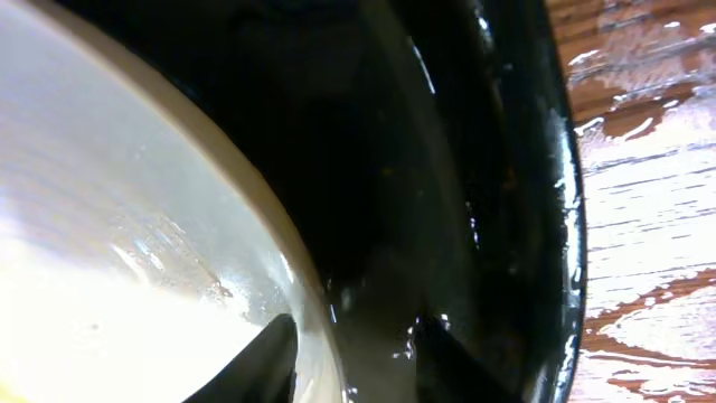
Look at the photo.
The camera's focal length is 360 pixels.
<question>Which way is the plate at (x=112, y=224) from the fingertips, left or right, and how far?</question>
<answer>Just about 2.4 in to the left.</answer>
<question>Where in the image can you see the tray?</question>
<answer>(x=491, y=168)</answer>
